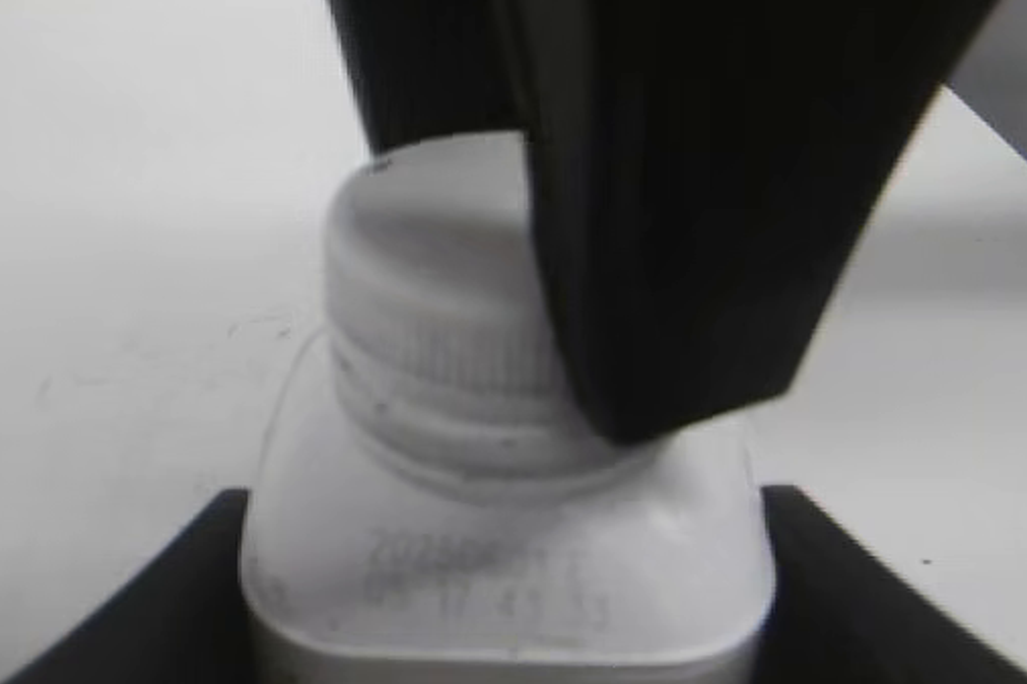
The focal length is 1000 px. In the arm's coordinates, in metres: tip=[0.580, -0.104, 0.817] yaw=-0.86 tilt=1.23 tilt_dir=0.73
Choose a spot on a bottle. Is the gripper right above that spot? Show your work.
Bottle: pixel (506, 611)
Spot straight below the gripper: (507, 568)
Offset right in the picture ~ 0.000 m
Offset up in the picture ~ -0.017 m
Picture right, in the arm's axes = (cos(yaw), sin(yaw)) = (cos(-0.86), sin(-0.86)) = (0.652, -0.758)
Picture up, in the arm's axes = (-sin(yaw), cos(yaw)) = (0.758, 0.652)
Move = offset right * picture right + offset up * picture up = 0.000 * (0.652, -0.758) + (-0.017) * (0.758, 0.652) = (-0.013, -0.011) m
Target = tip + move = (0.580, -0.104) + (-0.013, -0.011) = (0.567, -0.115) m
Distance to move = sqrt((-0.013)**2 + (-0.011)**2) = 0.017 m
Lined up (within 0.02 m)? 0.017 < 0.02, so yes
